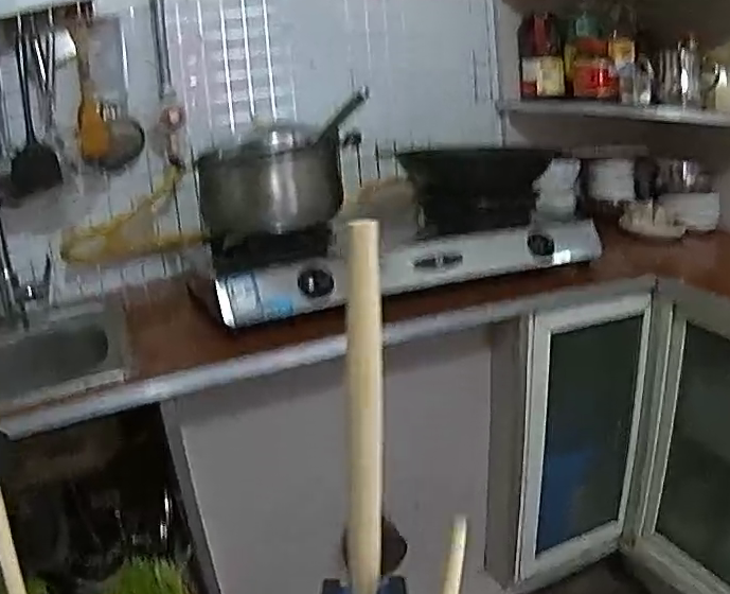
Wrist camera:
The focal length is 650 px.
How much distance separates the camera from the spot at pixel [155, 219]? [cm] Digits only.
133
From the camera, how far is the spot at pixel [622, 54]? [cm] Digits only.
144
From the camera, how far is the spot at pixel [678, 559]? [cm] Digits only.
122
